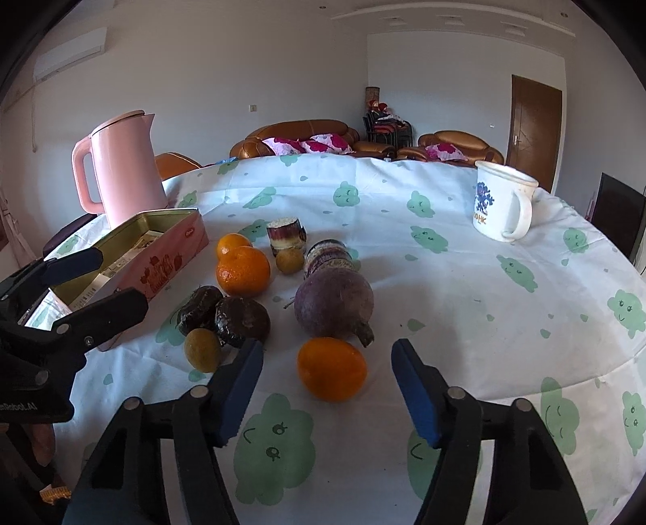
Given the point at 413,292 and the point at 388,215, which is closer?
the point at 413,292

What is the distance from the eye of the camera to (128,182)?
0.313 metres

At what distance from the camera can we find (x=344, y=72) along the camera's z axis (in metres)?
3.024

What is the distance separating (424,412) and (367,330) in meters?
0.069

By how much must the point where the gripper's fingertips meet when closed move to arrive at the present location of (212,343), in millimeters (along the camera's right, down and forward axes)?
(-74, 5, 14)

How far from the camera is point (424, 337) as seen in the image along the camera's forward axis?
0.164 meters

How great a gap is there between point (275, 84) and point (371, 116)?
1757mm

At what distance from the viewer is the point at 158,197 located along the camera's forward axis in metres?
0.384

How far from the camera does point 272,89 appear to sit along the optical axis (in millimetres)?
2393

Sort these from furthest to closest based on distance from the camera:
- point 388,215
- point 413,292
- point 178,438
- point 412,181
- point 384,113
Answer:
point 384,113 > point 412,181 > point 388,215 > point 413,292 > point 178,438

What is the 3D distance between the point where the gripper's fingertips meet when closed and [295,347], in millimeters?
41

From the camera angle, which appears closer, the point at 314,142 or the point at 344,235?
the point at 344,235

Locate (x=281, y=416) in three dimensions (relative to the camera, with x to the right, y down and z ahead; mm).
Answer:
(-25, 78, 122)

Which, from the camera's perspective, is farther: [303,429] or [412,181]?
[412,181]

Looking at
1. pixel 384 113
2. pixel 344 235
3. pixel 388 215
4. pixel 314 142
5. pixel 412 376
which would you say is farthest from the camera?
pixel 384 113

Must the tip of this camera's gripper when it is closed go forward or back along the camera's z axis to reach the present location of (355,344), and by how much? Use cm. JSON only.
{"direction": "forward", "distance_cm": 3.3}

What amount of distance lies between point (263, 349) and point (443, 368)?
0.396 feet

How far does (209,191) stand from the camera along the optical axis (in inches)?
16.90

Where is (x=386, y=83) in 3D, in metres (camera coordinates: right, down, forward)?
(1.073, -3.462, 3.316)

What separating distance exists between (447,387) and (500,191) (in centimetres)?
28.6

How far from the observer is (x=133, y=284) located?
184 millimetres

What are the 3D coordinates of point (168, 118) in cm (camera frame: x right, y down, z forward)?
(-156.0, -158.0, 169.6)

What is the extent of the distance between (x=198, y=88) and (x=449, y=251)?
112.91 inches

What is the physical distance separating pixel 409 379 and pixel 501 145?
4277 millimetres

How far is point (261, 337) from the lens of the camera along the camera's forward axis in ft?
0.521

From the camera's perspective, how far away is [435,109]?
3.081m

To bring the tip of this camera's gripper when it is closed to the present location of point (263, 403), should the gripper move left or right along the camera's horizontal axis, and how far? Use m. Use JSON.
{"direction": "left", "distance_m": 0.038}
